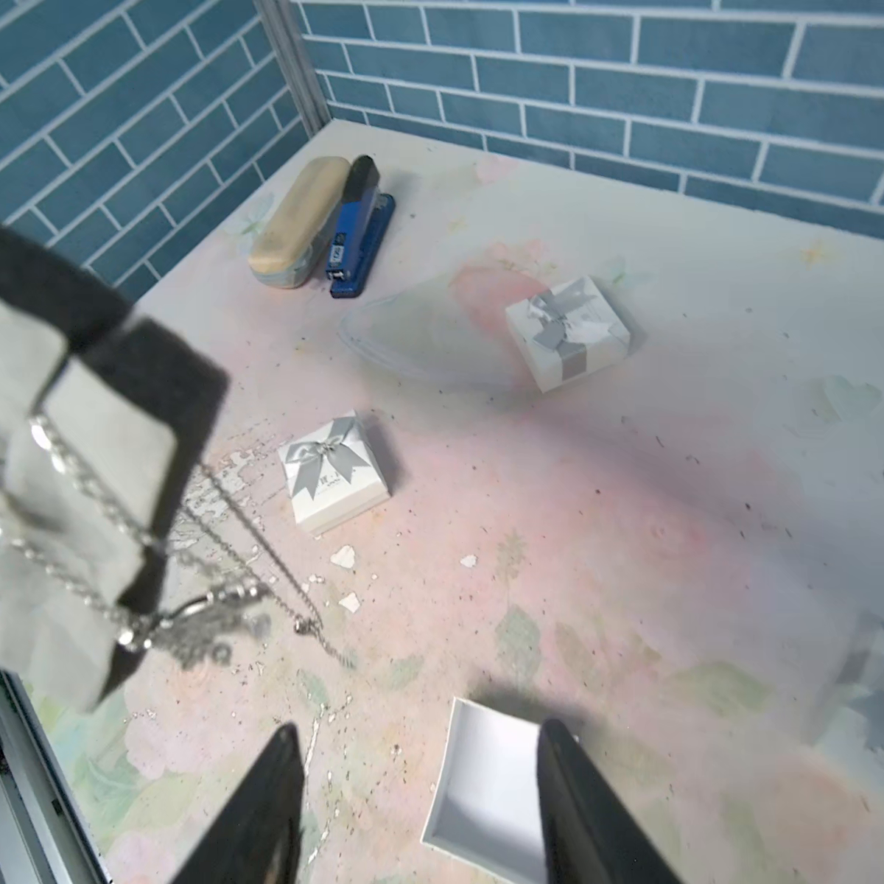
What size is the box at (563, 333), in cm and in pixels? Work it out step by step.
True span ≈ 7.9 cm
Edge pixels: (522, 352), (613, 312)
Apparent span = √((613 − 522)² + (352 − 312)²) = 99 px
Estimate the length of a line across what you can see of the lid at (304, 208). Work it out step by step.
True span ≈ 16.8 cm
Edge pixels: (263, 273), (338, 157)
Apparent span = √((338 − 263)² + (273 − 157)²) = 138 px
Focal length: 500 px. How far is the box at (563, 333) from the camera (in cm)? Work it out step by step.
Distance = focal length × true span / apparent span = 500 × 7.9 / 99 = 39.9 cm
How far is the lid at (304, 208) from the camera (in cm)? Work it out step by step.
Distance = focal length × true span / apparent span = 500 × 16.8 / 138 = 60.9 cm
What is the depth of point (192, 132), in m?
0.67
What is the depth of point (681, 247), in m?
0.46
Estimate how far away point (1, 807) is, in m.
0.38
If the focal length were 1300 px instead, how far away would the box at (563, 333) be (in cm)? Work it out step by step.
Distance = focal length × true span / apparent span = 1300 × 7.9 / 99 = 103.7 cm
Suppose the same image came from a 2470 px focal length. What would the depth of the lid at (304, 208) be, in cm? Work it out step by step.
Distance = focal length × true span / apparent span = 2470 × 16.8 / 138 = 300.7 cm
